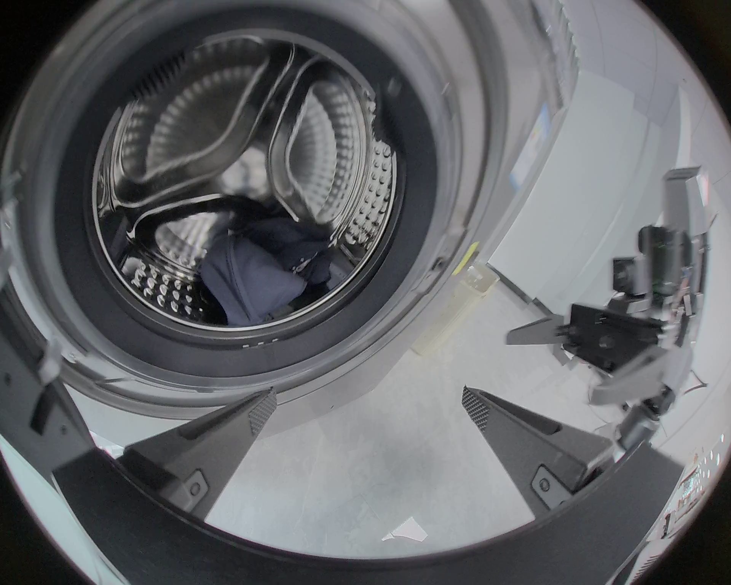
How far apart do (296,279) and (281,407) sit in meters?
0.21

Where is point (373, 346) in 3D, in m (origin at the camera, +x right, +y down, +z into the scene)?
(0.014, 0.082, 0.291)

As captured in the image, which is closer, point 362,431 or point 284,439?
point 284,439

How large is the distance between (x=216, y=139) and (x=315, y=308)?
30.5 centimetres

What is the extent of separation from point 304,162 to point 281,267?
0.21 m

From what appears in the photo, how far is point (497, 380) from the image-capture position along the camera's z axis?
768mm

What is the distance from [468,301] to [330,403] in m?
0.47

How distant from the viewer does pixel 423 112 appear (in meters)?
0.10

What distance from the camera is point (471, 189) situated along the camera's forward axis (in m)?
0.17

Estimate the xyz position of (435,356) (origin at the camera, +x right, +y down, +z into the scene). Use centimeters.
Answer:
(29.3, 27.0, 77.0)

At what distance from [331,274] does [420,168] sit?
0.875ft

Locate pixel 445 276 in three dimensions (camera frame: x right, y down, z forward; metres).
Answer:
(0.111, -0.021, 0.260)

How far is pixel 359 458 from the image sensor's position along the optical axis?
15.72 inches

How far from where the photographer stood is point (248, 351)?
8.41 inches

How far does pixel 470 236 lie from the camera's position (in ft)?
0.73

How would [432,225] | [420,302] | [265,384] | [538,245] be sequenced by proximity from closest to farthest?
[432,225] → [265,384] → [420,302] → [538,245]

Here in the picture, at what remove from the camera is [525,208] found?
5.339ft

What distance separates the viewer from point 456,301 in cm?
57.4

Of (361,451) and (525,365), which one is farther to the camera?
(525,365)

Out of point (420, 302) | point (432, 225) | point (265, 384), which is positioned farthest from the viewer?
point (420, 302)

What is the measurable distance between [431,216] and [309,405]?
36.3cm

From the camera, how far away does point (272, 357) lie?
222 mm

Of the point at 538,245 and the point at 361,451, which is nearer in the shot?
the point at 361,451
